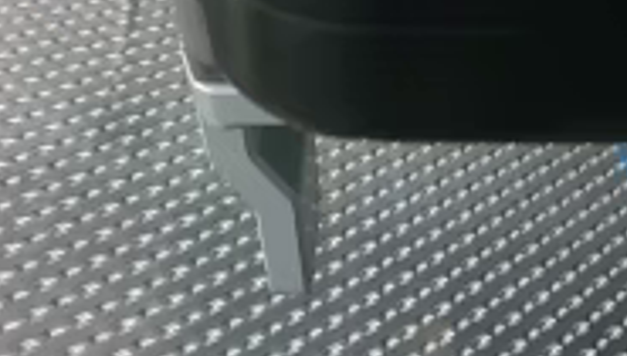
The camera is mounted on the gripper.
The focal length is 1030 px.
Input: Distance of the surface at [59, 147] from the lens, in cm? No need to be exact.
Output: Approximately 59 centimetres.
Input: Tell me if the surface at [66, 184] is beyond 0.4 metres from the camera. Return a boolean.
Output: true
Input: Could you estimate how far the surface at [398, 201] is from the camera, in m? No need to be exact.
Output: Its depth is about 0.61 metres.
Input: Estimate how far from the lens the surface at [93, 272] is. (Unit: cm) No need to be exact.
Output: The depth is 52 centimetres.
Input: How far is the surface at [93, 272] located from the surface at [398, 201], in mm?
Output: It comes to 184 millimetres.
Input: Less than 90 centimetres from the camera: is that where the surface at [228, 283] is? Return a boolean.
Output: true
